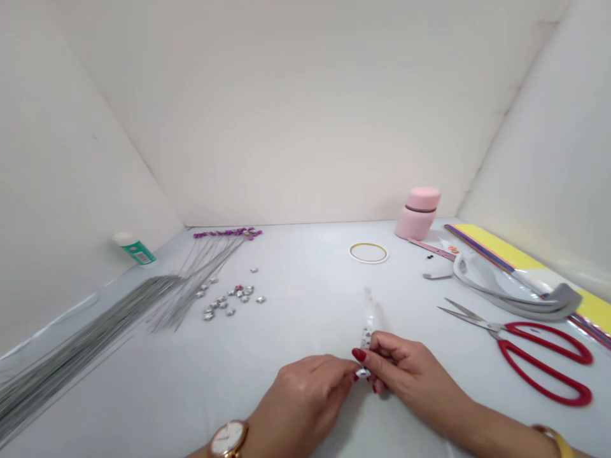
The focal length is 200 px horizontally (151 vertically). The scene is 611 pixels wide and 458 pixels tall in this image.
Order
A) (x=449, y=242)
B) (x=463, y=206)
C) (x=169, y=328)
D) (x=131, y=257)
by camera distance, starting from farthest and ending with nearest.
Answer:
(x=463, y=206) → (x=449, y=242) → (x=131, y=257) → (x=169, y=328)

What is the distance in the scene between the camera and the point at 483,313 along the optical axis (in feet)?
0.947

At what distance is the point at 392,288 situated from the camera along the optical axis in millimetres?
346

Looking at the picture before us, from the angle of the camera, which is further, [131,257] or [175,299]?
[131,257]

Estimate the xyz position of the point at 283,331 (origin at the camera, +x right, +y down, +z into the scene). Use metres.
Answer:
(-0.030, 0.197, 0.289)

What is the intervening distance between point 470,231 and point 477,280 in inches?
31.44

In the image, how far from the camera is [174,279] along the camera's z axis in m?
0.398

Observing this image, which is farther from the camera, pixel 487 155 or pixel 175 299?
pixel 487 155

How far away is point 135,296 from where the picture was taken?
0.363m

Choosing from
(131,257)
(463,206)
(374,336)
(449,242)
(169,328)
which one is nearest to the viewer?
(374,336)

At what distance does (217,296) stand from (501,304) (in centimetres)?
47.4

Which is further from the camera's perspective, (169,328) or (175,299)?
(175,299)

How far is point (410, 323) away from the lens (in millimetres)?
286

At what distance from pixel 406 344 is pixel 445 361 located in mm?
111

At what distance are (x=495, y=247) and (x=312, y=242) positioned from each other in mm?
945

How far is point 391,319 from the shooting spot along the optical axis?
11.63 inches

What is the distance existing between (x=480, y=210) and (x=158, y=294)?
77.9cm

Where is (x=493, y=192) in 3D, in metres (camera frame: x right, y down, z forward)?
(0.478, -0.125, 0.463)

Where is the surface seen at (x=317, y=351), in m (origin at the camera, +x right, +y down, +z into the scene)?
(0.017, 0.218, 0.263)

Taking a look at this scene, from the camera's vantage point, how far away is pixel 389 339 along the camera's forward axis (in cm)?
20.5

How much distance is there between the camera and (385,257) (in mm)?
424

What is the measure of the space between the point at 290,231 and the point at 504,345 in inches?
18.79

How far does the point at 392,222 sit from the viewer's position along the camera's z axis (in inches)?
22.44
